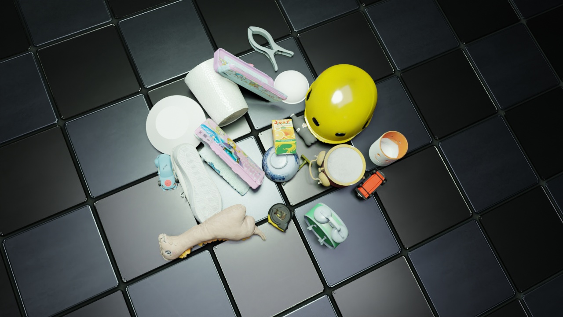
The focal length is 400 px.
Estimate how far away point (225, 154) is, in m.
1.088
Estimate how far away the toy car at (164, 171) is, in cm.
114.6
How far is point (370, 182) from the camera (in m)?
1.153
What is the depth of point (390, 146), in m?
1.135
